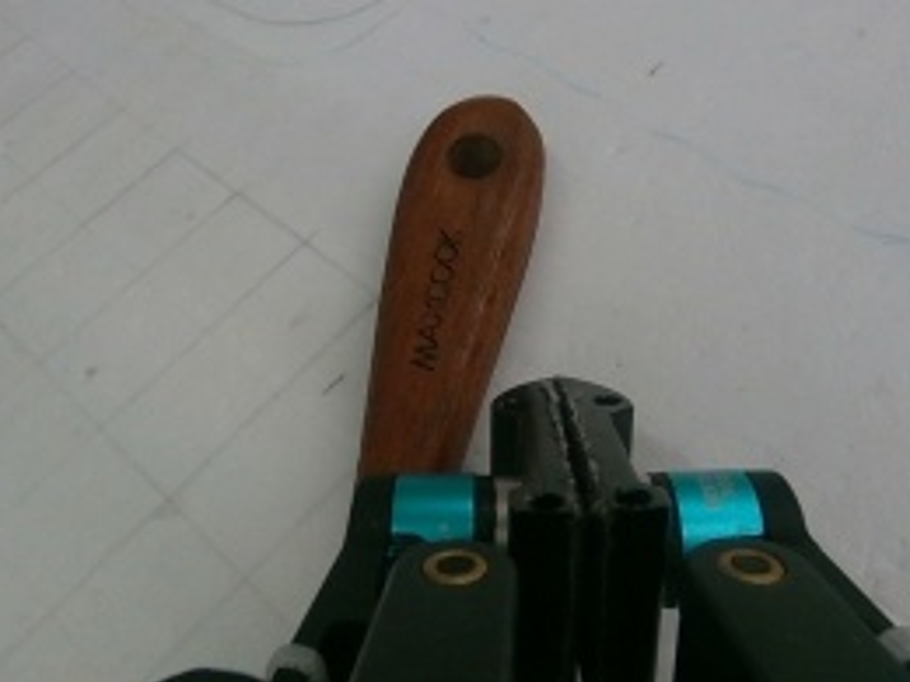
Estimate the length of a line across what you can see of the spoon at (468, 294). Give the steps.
Actual span ~ 2.0 cm
Edges: (386, 279), (513, 303)
Apparent span = sqrt((513 - 386)**2 + (303 - 279)**2) = 129 px
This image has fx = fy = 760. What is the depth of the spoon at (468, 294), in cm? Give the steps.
Depth = focal length * actual span / apparent span = 760 * 2.0 / 129 = 11.8 cm
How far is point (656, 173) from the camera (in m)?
0.13
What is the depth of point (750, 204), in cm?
12.7
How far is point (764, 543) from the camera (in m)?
0.07
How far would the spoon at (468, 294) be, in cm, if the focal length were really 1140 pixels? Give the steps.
Depth = focal length * actual span / apparent span = 1140 * 2.0 / 129 = 17.7 cm
